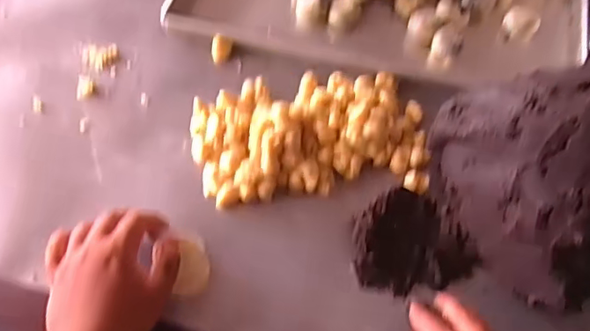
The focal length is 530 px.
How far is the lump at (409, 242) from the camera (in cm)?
51.5
